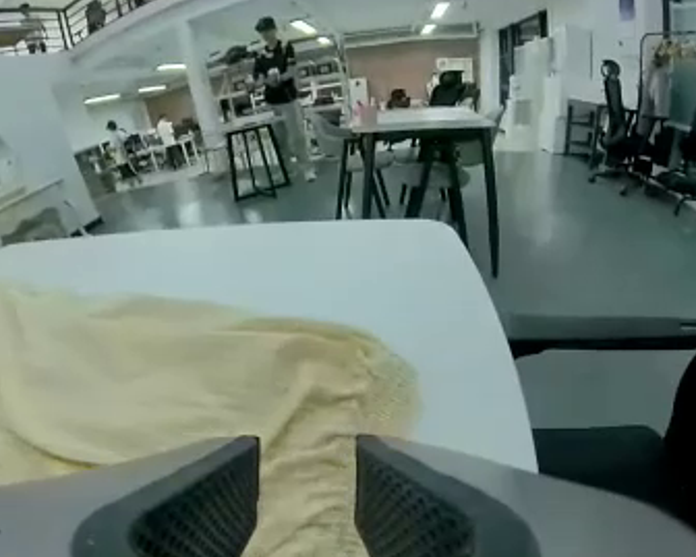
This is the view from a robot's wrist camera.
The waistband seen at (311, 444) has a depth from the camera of 5.5 inches.
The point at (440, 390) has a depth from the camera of 7.3 inches.
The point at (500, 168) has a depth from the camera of 135.0 inches.
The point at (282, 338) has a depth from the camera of 7.4 inches.
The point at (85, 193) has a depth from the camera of 120.5 inches.
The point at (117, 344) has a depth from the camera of 8.2 inches.
